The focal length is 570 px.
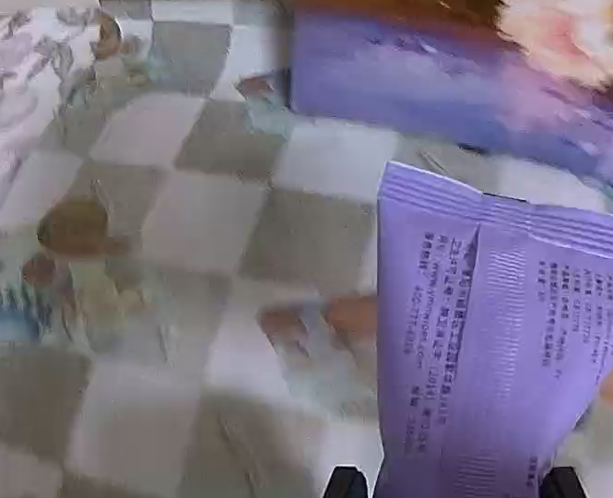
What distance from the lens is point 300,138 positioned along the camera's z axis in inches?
13.88

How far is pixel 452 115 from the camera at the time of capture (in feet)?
1.073

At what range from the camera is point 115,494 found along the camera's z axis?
256mm

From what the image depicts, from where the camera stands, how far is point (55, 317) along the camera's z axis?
30.6 cm

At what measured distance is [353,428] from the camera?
0.264 m

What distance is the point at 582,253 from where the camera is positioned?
3.91 inches

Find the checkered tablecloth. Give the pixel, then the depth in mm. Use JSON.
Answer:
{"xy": [230, 260], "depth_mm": 314}

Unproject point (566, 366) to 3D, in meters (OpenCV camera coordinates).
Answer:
(0.046, 0.021, 0.092)

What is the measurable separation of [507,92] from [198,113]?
19.7cm

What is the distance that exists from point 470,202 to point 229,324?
20.9cm

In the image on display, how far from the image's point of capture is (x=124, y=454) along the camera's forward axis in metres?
0.266

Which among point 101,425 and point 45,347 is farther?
point 45,347

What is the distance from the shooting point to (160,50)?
0.398 m

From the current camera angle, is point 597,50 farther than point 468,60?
No

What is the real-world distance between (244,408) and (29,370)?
0.132m

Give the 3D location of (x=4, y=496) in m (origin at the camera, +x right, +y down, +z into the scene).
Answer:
(-0.175, 0.122, 0.258)

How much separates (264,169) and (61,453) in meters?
0.198

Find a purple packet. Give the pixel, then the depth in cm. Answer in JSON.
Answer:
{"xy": [498, 371], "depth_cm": 9.4}

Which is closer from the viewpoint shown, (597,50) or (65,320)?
(597,50)
